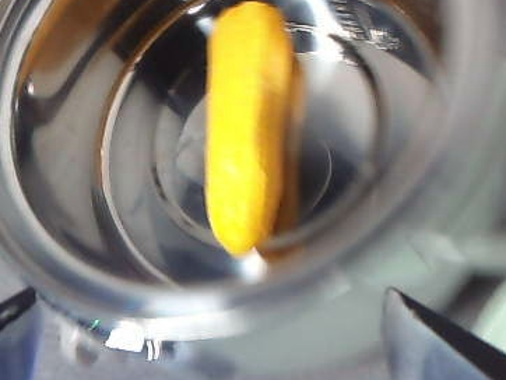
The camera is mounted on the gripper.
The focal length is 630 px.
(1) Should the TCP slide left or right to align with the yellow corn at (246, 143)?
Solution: right
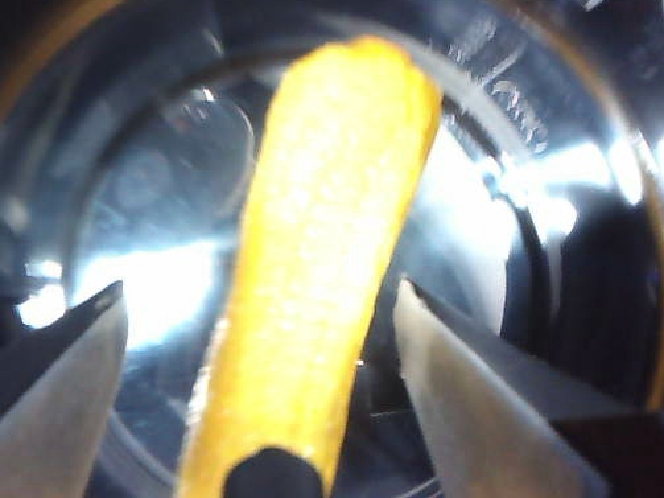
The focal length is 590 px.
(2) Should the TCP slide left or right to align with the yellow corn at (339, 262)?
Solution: right
